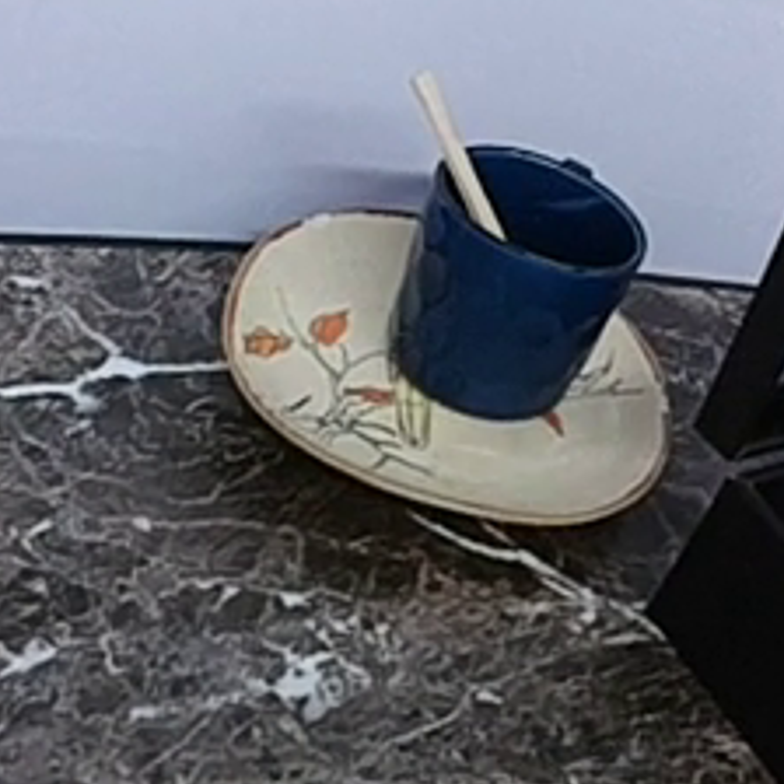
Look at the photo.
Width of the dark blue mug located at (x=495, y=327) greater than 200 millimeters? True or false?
False
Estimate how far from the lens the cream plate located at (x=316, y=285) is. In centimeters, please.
52.6 centimeters
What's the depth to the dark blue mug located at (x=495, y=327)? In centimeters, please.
46.1 centimeters
